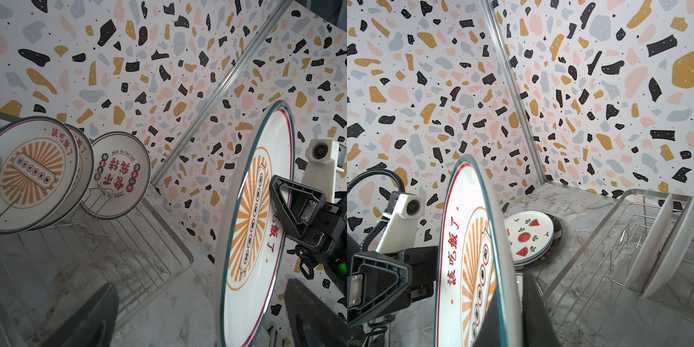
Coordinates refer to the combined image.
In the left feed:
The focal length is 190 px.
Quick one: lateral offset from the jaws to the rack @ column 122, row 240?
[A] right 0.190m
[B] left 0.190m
[B]
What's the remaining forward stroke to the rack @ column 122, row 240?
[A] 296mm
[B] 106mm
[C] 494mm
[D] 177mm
[A]
